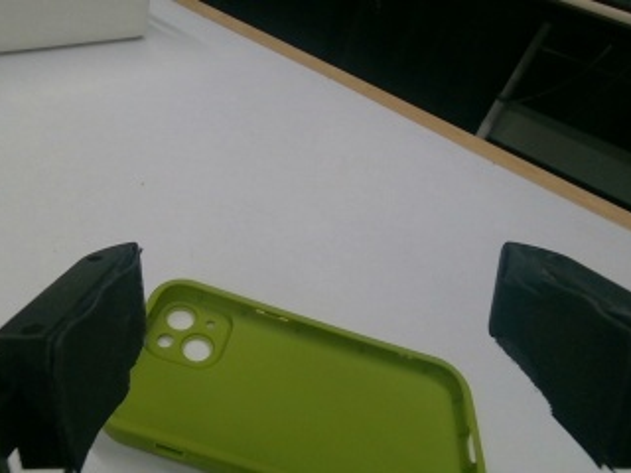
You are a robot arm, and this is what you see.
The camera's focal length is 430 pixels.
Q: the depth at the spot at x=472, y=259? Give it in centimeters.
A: about 30.3 cm
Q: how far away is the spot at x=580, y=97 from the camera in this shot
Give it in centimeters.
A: about 156.0 cm
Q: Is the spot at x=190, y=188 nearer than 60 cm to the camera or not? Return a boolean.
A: true
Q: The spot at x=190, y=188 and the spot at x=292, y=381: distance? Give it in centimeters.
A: about 14.6 cm
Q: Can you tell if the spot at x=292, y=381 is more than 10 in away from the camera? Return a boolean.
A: false
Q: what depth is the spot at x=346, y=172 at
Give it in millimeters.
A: about 345 mm
